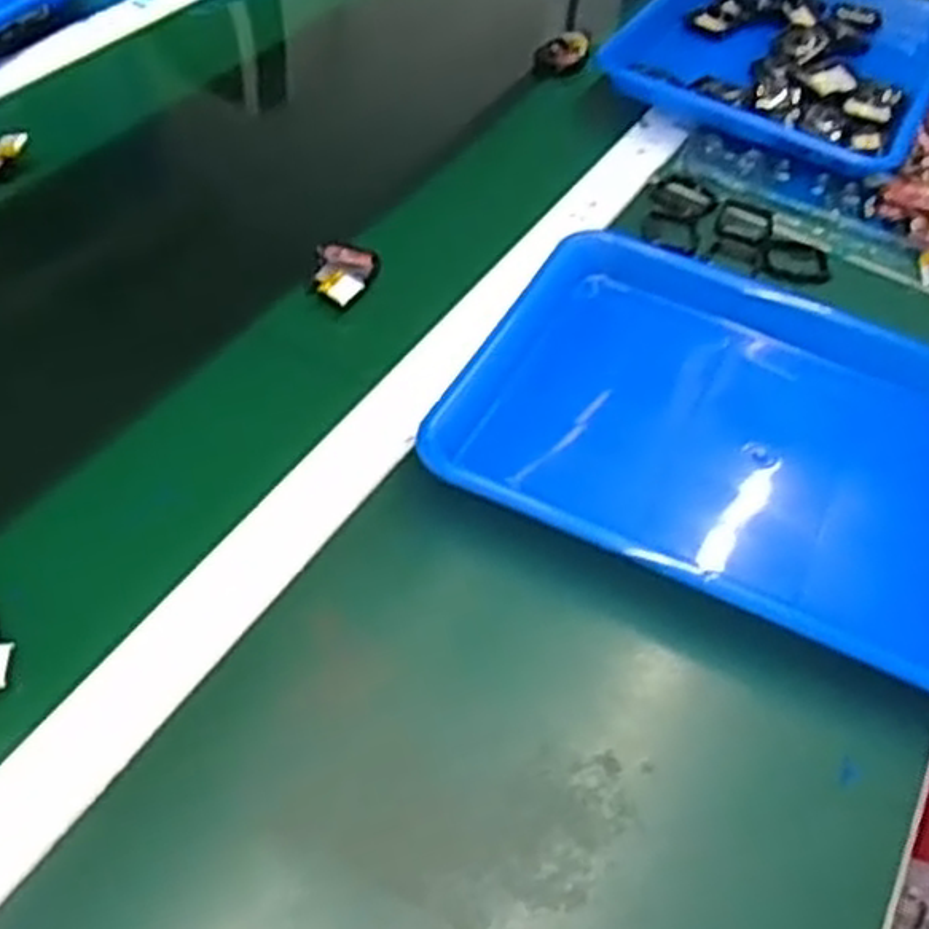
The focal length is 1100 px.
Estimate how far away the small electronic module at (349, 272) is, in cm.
69.8
